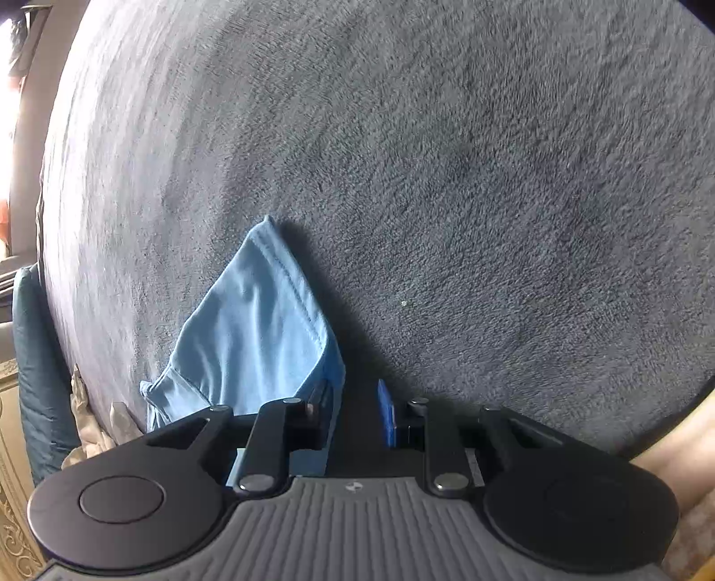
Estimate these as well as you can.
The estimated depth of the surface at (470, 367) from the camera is 17 cm.
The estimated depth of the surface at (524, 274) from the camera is 15 cm.
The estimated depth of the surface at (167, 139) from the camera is 26 cm.
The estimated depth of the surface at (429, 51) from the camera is 14 cm.
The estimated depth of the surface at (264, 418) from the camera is 8 cm.
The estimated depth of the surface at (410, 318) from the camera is 18 cm.
